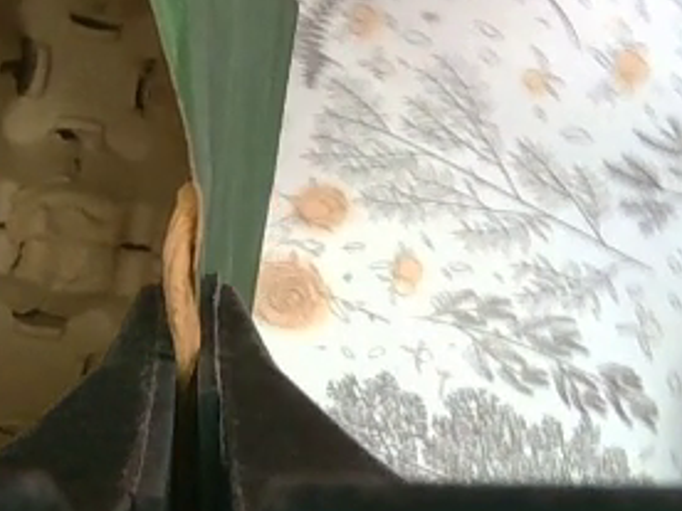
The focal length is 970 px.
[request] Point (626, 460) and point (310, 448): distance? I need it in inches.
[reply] I get 14.6 in.
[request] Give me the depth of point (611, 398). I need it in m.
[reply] Depth: 0.430 m.
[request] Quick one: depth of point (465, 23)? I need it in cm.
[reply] Depth: 41.9 cm.
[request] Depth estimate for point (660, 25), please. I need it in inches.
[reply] Roughly 17.1 in.
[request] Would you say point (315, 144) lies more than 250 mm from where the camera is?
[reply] Yes
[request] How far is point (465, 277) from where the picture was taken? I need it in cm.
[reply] About 42.0 cm from the camera.
